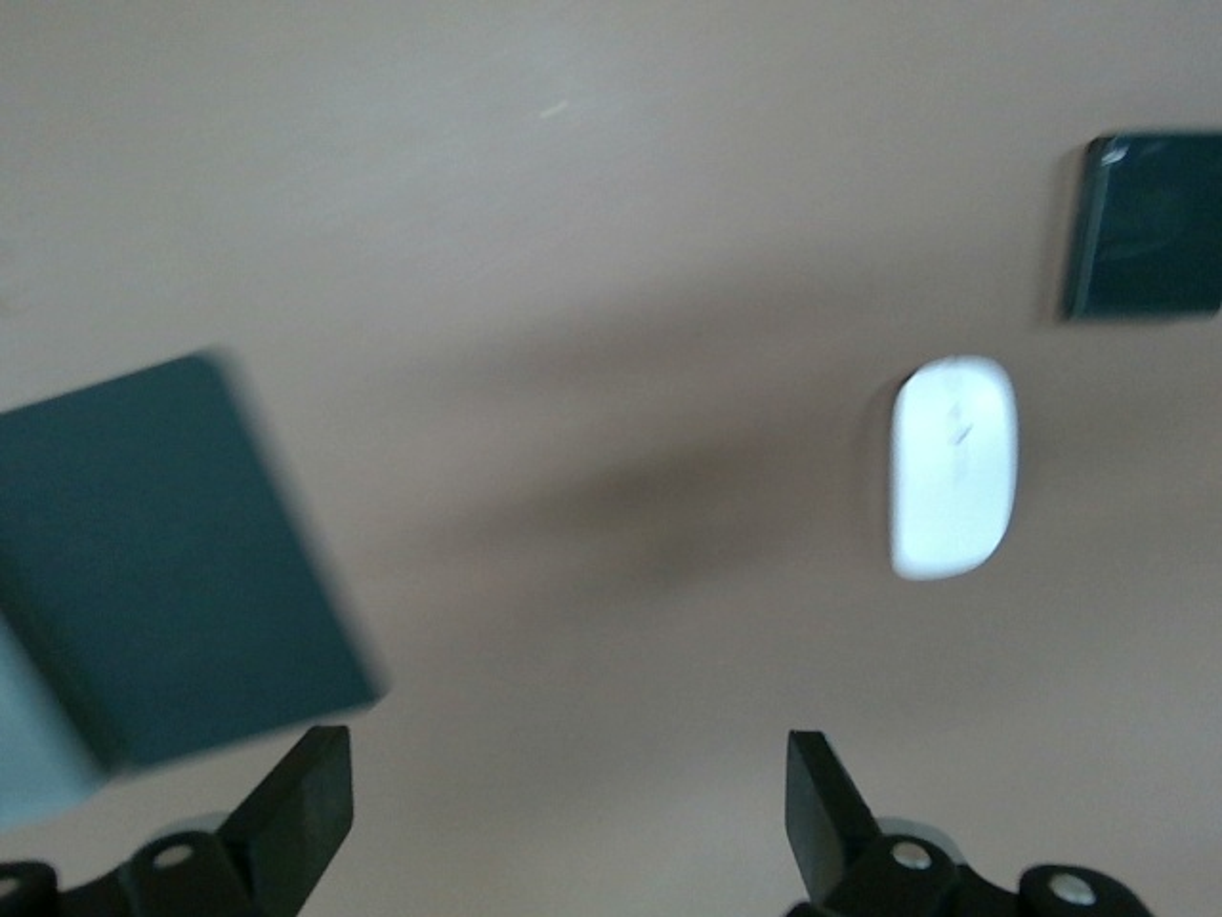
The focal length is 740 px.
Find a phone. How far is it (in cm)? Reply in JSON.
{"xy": [1146, 226], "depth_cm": 34.9}
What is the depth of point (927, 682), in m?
0.43
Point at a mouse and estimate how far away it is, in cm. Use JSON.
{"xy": [957, 467], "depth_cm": 37.3}
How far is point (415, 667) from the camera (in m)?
0.41
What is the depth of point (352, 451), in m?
0.37
